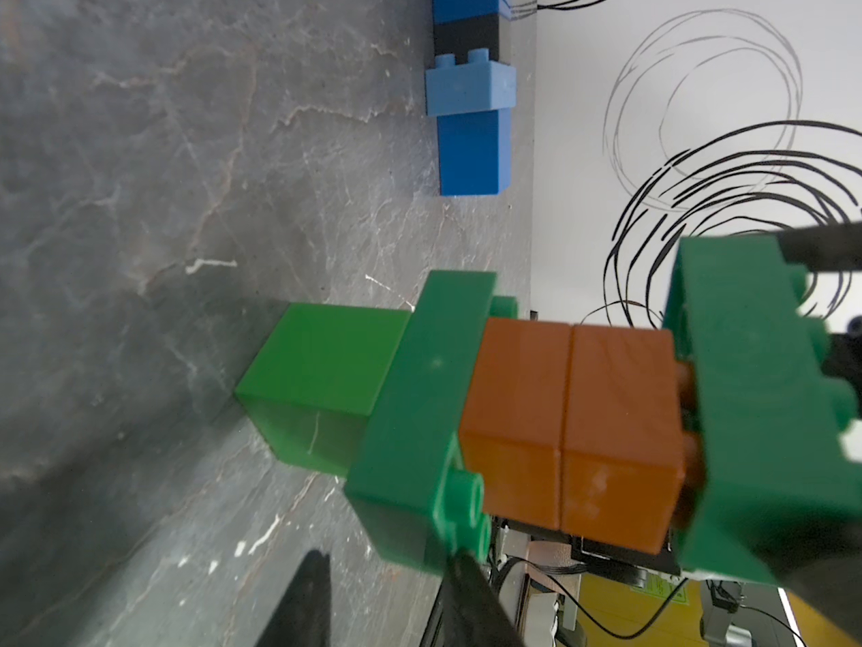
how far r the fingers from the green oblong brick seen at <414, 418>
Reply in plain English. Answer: Distance is 30 mm.
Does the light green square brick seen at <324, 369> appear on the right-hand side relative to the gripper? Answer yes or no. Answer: No
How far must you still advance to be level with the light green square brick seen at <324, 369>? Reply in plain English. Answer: Around 30 mm forward.
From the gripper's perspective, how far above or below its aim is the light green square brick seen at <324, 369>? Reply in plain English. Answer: Offset is 26 mm up.
